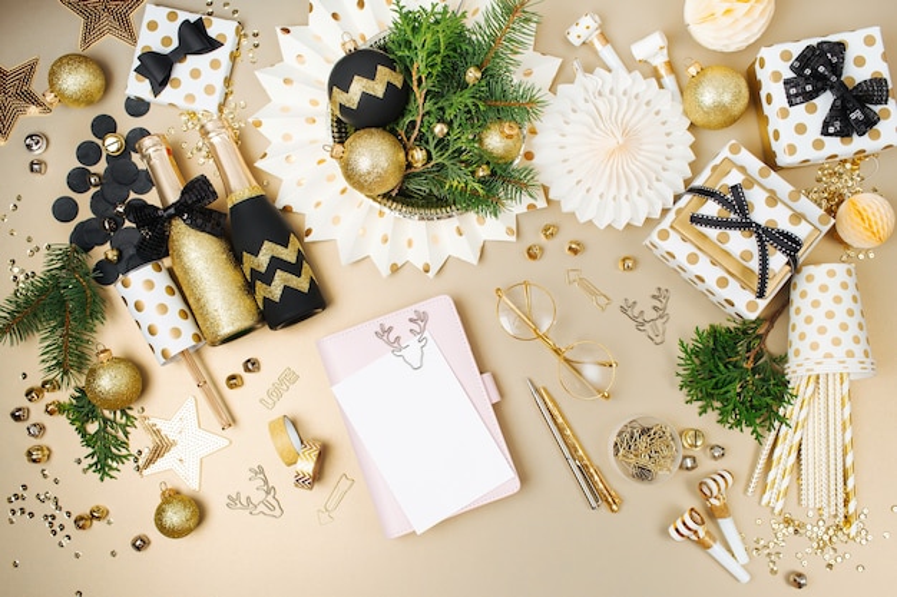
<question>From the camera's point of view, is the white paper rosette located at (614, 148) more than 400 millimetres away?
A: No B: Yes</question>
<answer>B</answer>
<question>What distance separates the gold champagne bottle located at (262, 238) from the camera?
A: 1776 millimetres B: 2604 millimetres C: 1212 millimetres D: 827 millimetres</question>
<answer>D</answer>
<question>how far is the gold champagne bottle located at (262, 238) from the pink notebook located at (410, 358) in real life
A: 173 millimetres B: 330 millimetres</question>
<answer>A</answer>
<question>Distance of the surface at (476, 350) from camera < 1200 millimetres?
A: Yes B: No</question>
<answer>A</answer>
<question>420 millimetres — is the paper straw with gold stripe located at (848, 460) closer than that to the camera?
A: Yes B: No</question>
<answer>B</answer>
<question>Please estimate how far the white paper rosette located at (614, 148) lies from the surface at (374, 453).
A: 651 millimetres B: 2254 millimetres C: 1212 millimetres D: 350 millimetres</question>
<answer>D</answer>
